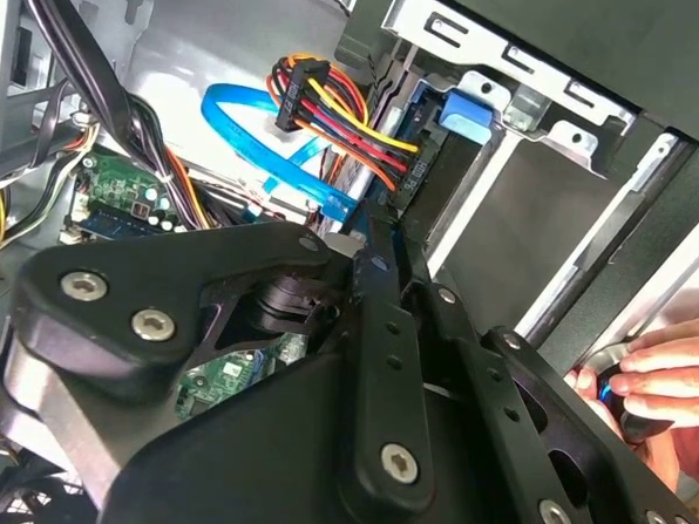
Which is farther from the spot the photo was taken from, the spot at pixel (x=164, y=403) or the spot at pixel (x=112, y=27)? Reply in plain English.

Comparing how far the spot at pixel (x=164, y=403) and the spot at pixel (x=112, y=27) are from the camera, the farther is the spot at pixel (x=112, y=27).

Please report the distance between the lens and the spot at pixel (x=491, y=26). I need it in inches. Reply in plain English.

The depth of the spot at pixel (x=491, y=26) is 5.0 in.

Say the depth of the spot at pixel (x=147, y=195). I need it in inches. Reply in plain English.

The spot at pixel (x=147, y=195) has a depth from the camera of 11.9 in.

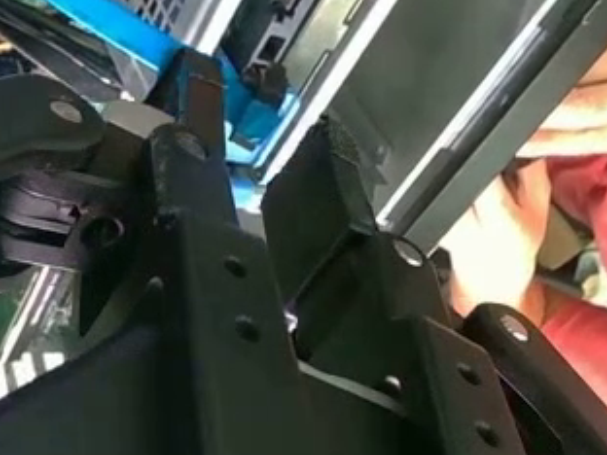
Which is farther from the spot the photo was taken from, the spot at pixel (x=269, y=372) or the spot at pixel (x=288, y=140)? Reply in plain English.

Comparing how far the spot at pixel (x=269, y=372) and the spot at pixel (x=288, y=140) are from the camera, the farther is the spot at pixel (x=288, y=140).

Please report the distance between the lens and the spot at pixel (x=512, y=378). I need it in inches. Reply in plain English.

The depth of the spot at pixel (x=512, y=378) is 4.5 in.

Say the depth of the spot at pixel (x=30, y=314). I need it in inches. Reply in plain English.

The spot at pixel (x=30, y=314) has a depth from the camera of 13.7 in.

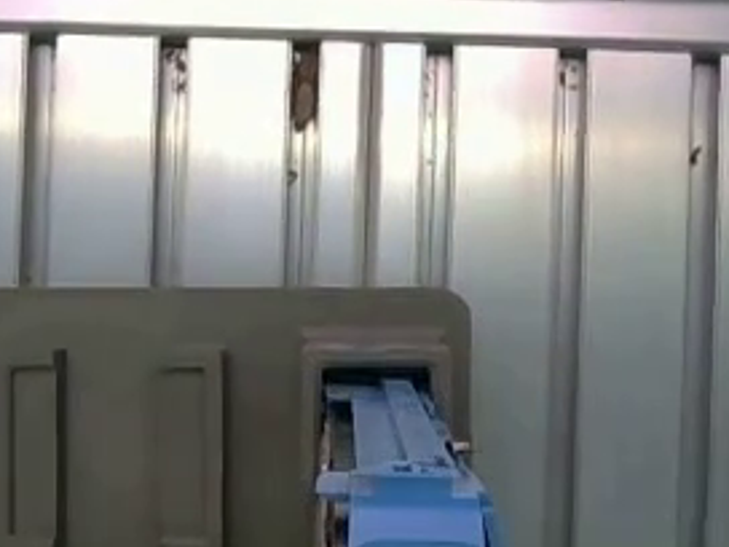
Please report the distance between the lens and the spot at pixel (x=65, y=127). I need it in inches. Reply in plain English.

The depth of the spot at pixel (x=65, y=127) is 12.5 in.

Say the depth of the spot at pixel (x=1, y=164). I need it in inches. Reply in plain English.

The spot at pixel (x=1, y=164) has a depth from the camera of 12.5 in.

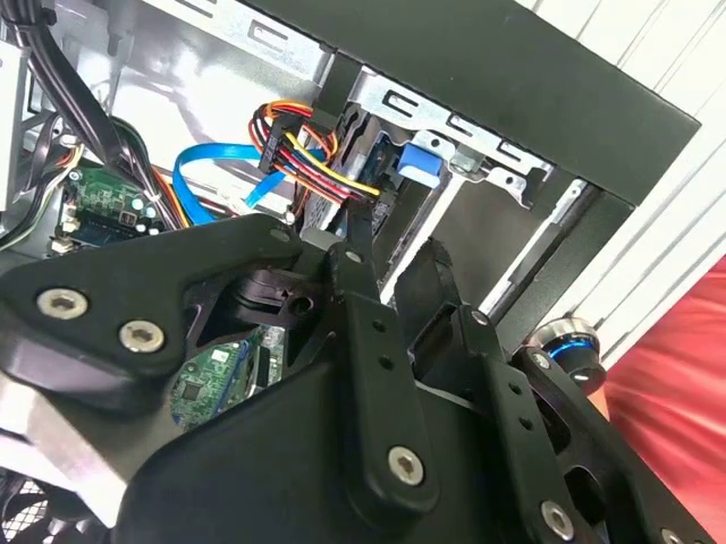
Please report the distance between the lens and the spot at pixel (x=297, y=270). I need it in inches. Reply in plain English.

The depth of the spot at pixel (x=297, y=270) is 4.6 in.

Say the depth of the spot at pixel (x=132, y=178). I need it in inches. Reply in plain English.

The spot at pixel (x=132, y=178) has a depth from the camera of 9.9 in.

